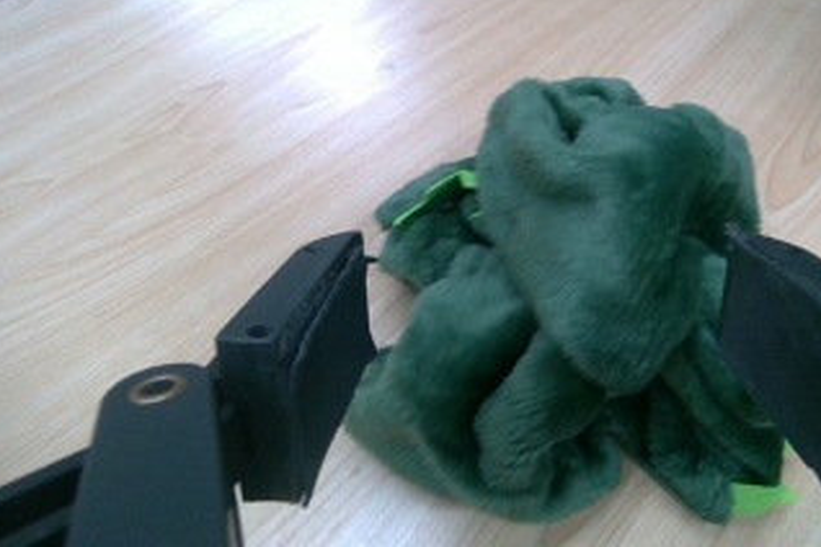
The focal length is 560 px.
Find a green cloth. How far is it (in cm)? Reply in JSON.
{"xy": [551, 372], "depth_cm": 14.3}
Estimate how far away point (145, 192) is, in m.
0.27
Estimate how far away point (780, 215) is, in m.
0.26
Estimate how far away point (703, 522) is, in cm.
18.2
